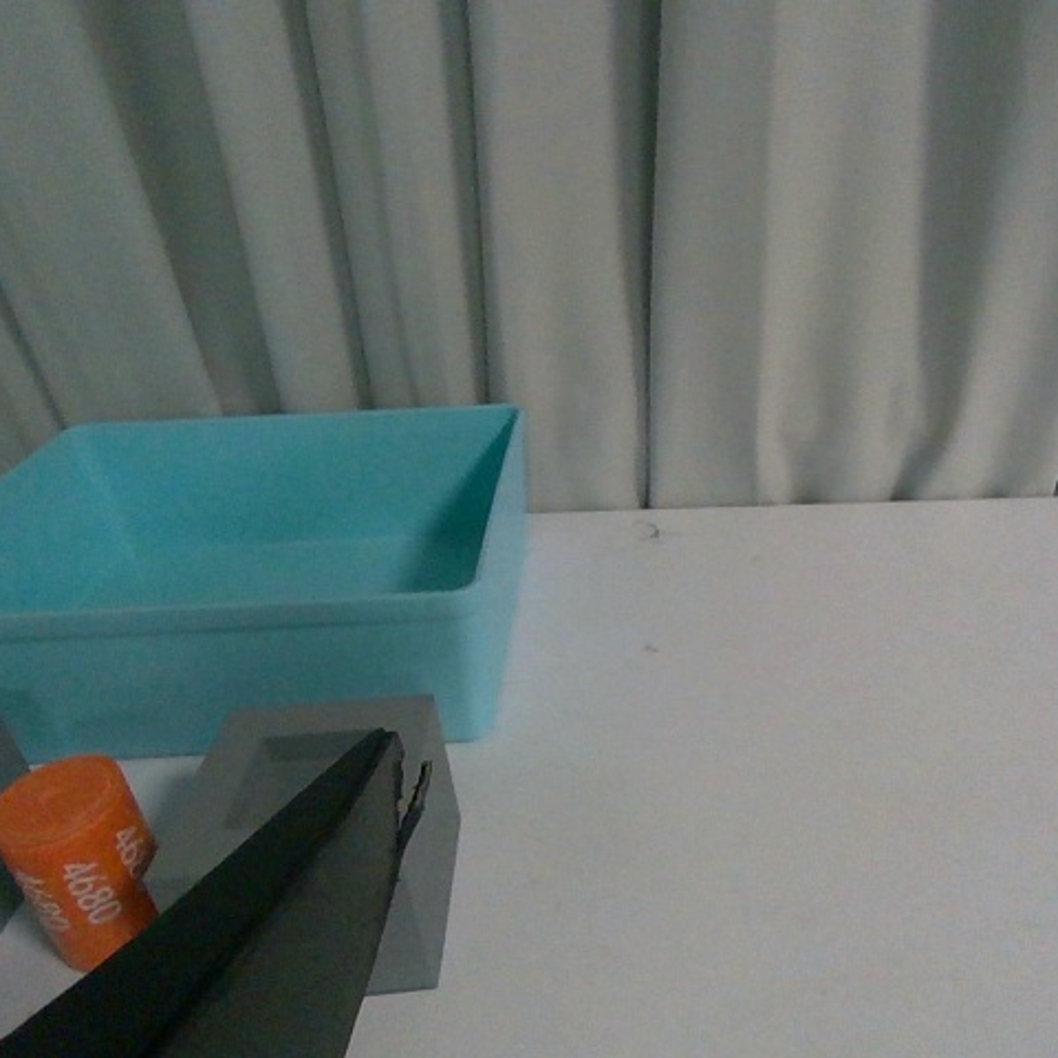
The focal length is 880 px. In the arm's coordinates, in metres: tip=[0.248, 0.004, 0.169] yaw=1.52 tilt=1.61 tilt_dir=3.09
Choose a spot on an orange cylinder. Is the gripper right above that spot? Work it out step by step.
Orange cylinder: pixel (69, 832)
Where the gripper would land: below the image
Gap right in the image ≈ -0.230 m
Gap up in the image ≈ 0.160 m
Image right, in the arm's axes = (cos(yaw), sin(yaw)) = (cos(1.52), sin(1.52)) = (0.051, 0.999)
Image up, in the arm's axes = (-sin(yaw), cos(yaw)) = (-0.999, 0.051)
Move = gap right × image right + gap up × image up = -0.230 × (0.051, 0.999) + 0.160 × (-0.999, 0.051) = (-0.172, -0.222) m
Target = tip + move = (0.248, 0.004) + (-0.172, -0.222) = (0.076, -0.218) m
Distance to move = √((-0.172)² + (-0.222)²) = 0.281 m
Lined up (within 0.02 m)? 0.281 ≥ 0.02, so no
